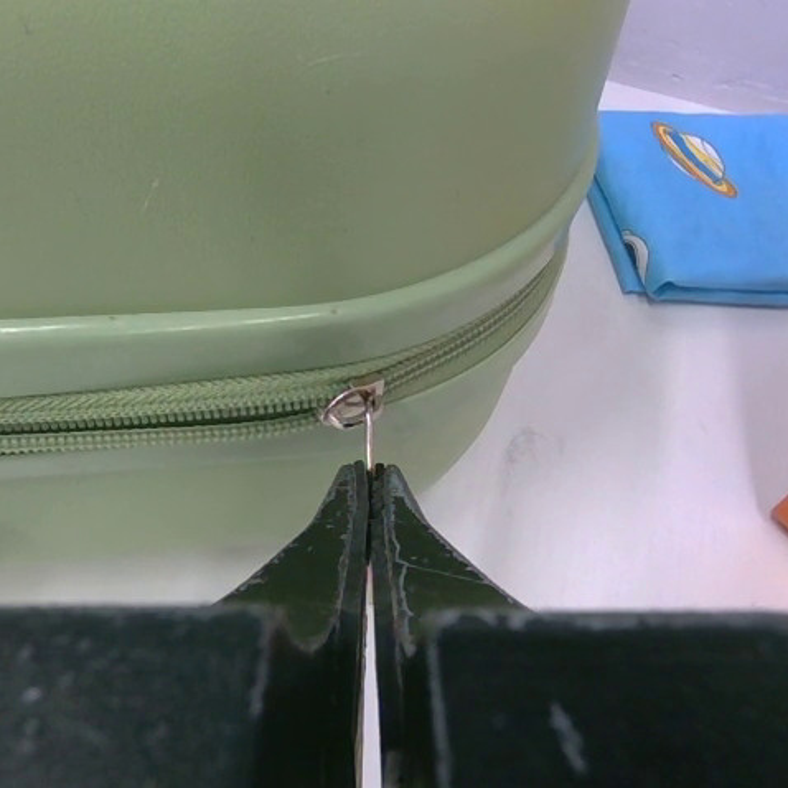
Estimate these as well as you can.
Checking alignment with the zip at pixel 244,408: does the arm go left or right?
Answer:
left
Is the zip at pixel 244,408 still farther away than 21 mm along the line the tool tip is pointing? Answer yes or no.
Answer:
no
